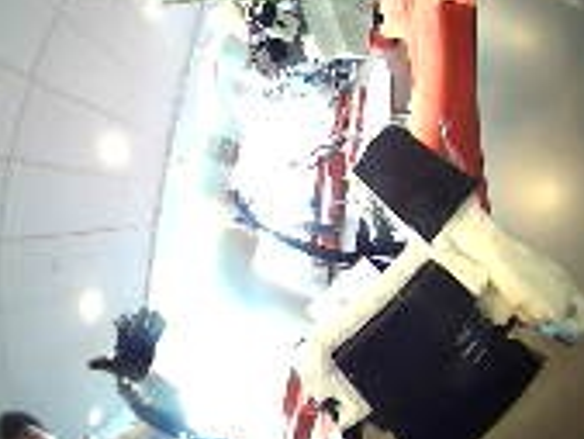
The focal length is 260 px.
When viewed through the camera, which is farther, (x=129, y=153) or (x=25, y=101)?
(x=129, y=153)

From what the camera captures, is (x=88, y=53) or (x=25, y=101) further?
(x=88, y=53)

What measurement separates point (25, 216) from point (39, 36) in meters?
1.342

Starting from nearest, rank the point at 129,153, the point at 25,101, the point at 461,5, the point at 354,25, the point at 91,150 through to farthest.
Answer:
the point at 354,25 < the point at 461,5 < the point at 25,101 < the point at 91,150 < the point at 129,153

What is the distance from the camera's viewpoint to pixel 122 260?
8.544ft

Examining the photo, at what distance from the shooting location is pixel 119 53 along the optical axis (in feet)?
5.775

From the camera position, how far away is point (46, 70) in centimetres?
111.8

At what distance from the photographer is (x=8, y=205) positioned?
1142mm

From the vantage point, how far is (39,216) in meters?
1.437

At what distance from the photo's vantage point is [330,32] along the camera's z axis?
0.257 m

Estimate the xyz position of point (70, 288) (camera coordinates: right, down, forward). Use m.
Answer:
(-1.928, 0.781, 1.894)

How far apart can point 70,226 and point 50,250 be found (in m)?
0.288

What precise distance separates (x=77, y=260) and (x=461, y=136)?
2843 mm

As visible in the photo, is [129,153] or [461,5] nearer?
[461,5]

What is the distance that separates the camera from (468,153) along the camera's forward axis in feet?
2.873

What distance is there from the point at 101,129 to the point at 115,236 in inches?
45.47

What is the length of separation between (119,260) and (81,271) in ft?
1.814

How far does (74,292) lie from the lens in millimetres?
1944

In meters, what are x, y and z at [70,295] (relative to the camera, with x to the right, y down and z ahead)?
(-1.937, 0.853, 1.904)

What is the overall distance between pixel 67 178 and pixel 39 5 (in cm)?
139.9

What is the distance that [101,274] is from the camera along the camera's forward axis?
7.550 feet

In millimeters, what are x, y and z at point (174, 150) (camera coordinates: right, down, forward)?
(-1498, -840, 3044)

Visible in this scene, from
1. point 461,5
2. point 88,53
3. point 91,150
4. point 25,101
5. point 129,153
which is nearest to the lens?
point 461,5
